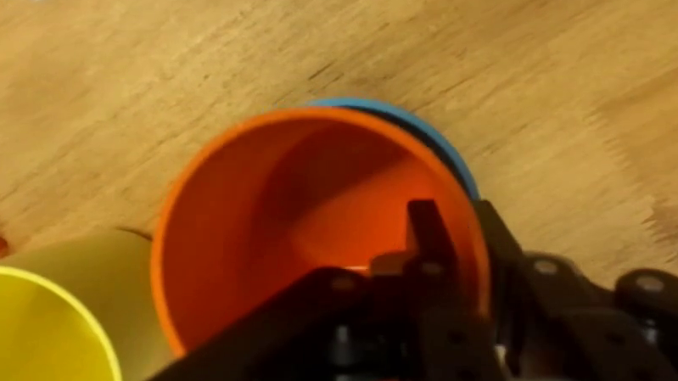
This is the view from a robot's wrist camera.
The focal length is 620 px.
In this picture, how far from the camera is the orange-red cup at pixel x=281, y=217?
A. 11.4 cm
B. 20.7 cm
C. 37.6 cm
B
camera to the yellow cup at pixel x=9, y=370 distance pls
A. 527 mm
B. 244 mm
B
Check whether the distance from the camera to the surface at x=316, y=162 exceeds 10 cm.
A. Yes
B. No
A
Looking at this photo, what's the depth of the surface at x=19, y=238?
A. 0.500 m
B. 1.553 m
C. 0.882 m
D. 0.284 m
D
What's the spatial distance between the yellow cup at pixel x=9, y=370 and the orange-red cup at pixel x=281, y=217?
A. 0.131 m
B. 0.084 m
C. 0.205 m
A
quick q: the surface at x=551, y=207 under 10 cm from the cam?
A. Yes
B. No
B
